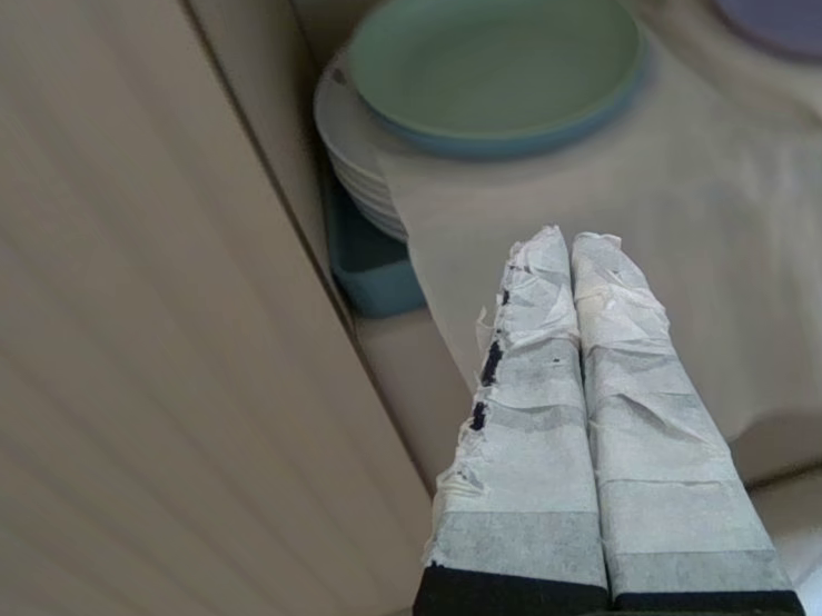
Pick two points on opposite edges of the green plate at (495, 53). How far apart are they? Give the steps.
Actual size ≈ 19.7 cm
Endpoints: (348, 53), (643, 53)
Apparent size = 643 - 348 = 295 px
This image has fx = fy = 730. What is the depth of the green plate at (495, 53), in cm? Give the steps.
Depth = focal length · actual size / apparent size = 730 · 19.7 / 295 = 48.7 cm
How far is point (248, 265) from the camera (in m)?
0.355
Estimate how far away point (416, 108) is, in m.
0.471
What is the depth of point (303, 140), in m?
0.459
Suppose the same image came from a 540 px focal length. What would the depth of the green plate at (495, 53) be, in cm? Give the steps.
Depth = focal length · actual size / apparent size = 540 · 19.7 / 295 = 36.1 cm
